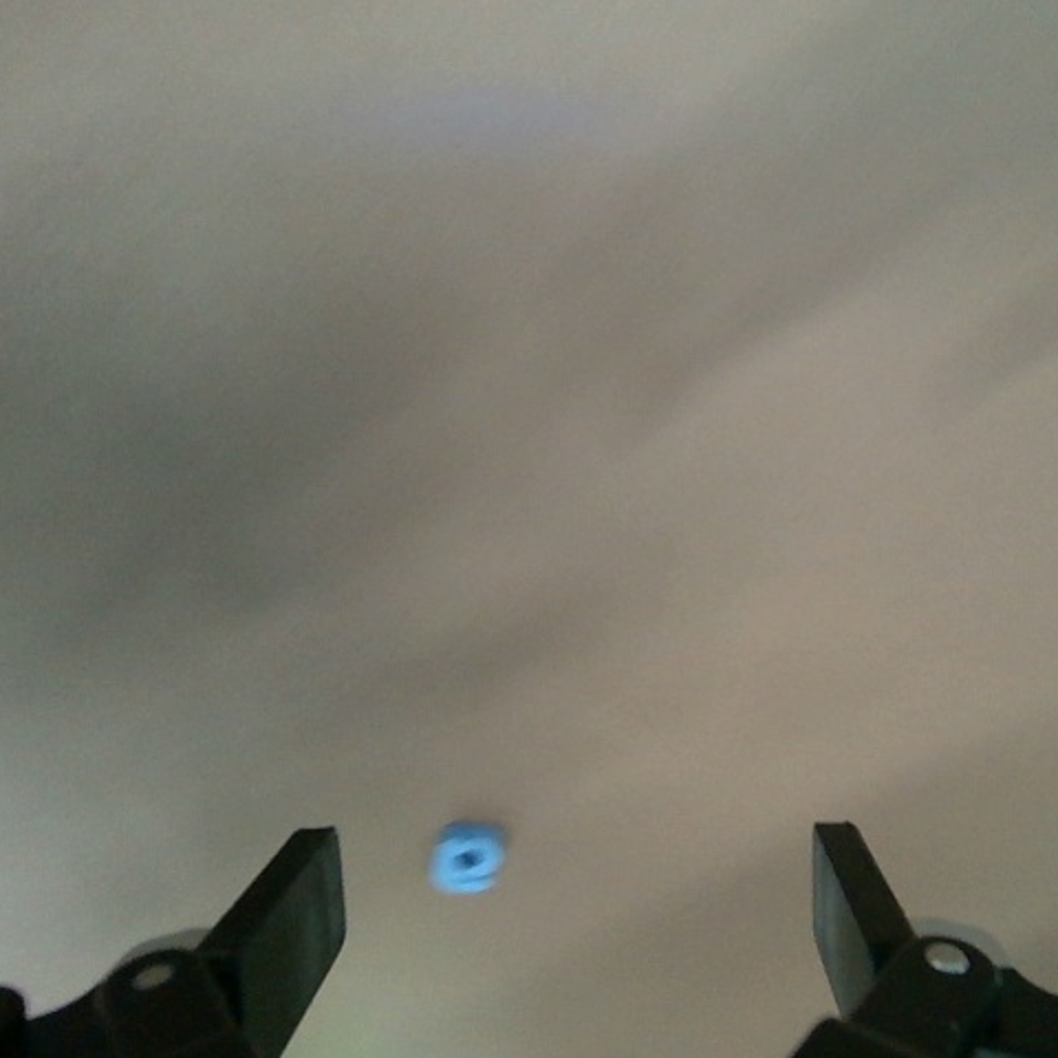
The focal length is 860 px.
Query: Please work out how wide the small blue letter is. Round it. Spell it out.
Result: three centimetres
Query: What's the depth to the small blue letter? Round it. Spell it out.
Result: thirty-four centimetres
